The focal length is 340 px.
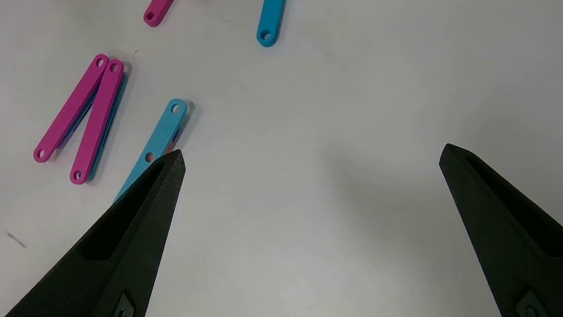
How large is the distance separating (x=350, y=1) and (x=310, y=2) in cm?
3.6

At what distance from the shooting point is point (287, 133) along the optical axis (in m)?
0.281

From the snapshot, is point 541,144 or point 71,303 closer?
point 71,303

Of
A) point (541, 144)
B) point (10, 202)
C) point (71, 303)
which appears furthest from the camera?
point (10, 202)

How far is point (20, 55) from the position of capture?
403 millimetres

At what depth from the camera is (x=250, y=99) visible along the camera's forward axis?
0.298m

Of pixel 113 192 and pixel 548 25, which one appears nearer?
pixel 548 25

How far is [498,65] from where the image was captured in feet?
0.803

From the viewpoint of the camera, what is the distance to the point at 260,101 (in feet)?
0.966

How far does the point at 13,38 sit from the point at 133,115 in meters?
0.222

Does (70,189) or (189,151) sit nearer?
(189,151)

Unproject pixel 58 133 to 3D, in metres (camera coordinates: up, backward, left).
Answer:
(0.026, -0.343, 0.227)

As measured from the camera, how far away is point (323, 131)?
272 millimetres

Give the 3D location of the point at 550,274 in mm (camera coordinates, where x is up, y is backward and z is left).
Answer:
(-25, -69, -57)

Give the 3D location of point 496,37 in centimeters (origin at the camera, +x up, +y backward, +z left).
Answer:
(9.1, -25.0, -16.1)

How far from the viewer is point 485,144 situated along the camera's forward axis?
23.5cm

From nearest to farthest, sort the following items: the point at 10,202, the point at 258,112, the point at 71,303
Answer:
1. the point at 71,303
2. the point at 258,112
3. the point at 10,202

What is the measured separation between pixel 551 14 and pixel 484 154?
4.51 inches

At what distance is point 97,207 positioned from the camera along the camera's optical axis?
323mm

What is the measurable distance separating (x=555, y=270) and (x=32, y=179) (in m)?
0.433

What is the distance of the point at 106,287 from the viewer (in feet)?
0.229

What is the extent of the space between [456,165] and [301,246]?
0.546ft

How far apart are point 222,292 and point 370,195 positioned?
0.141 metres
